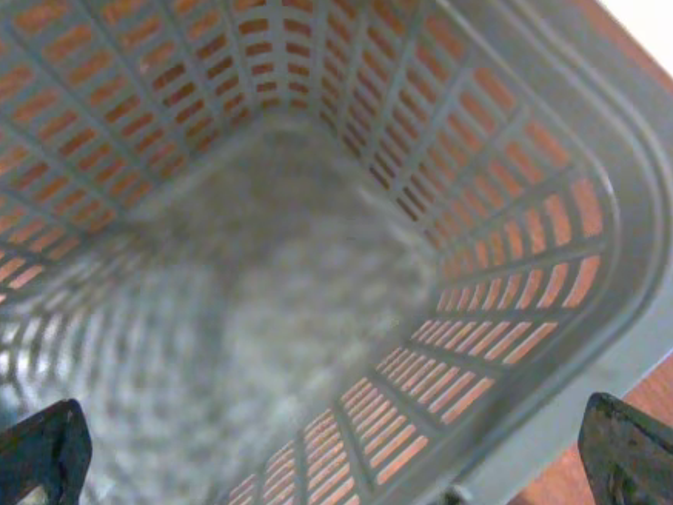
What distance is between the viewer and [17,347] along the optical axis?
410 millimetres

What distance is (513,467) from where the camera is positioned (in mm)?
163

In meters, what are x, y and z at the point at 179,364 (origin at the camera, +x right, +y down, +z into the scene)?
(-0.128, 0.091, 0.409)

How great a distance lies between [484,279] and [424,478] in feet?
0.615

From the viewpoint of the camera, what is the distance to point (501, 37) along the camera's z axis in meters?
0.207

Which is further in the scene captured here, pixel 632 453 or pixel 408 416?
pixel 408 416

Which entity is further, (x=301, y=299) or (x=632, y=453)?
(x=301, y=299)

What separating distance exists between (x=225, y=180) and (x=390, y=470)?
30.4cm

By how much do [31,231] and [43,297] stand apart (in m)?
0.078

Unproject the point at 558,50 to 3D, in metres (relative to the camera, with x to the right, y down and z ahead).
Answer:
(0.087, -0.079, 0.193)

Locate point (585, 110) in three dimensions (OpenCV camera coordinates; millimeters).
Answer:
(98, -56, 195)

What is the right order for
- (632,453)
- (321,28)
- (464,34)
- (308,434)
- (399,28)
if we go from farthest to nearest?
(308,434) → (321,28) → (399,28) → (464,34) → (632,453)

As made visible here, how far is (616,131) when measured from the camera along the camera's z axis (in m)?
0.189

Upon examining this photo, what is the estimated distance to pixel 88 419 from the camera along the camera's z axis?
1.316 ft

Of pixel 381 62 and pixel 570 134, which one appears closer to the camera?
pixel 570 134

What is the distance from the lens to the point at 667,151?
18.2 centimetres

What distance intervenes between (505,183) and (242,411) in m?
0.269

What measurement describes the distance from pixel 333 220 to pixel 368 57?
0.520ft

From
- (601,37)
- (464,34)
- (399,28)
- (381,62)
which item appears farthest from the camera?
(381,62)

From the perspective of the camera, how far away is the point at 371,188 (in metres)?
0.434

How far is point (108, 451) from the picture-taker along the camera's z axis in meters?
0.396

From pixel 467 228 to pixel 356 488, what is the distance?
0.201 m

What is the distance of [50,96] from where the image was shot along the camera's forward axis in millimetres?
277
